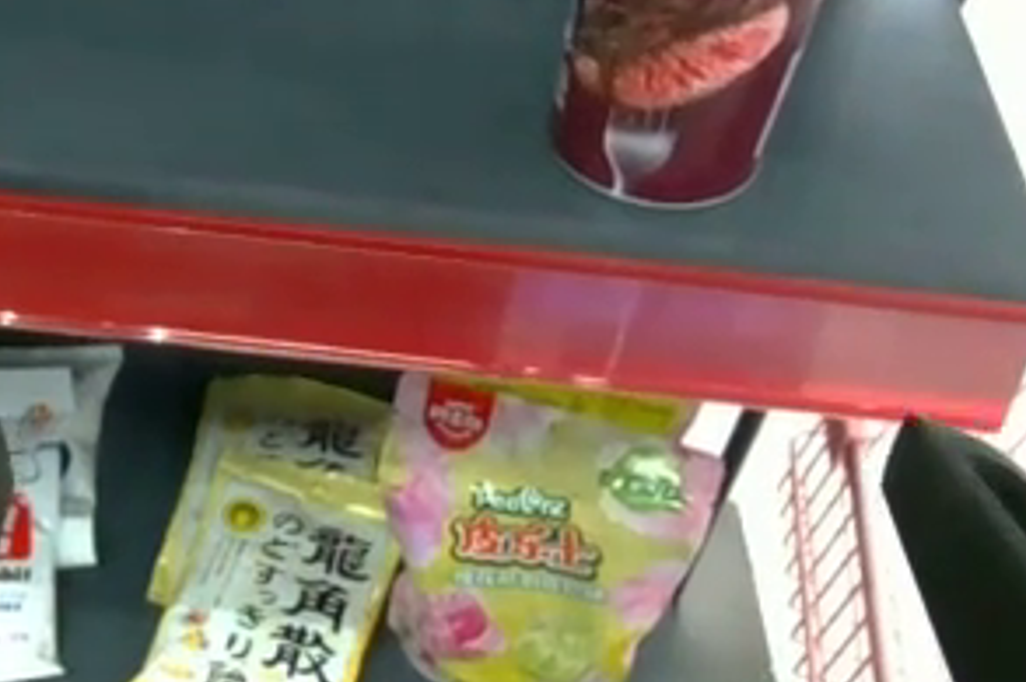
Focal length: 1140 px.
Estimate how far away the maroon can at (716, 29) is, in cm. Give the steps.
Physical span: about 5.9 cm
Endpoints: (575, 6), (799, 43)
Span in pixels = sqrt((799 - 575)^2 + (43 - 6)^2) = 227 px
Distance = focal length * physical span / span in pixels = 1140 * 5.9 / 227 = 29.6 cm
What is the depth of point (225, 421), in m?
0.789
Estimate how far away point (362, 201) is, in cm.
32.9
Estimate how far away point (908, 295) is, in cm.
32.6
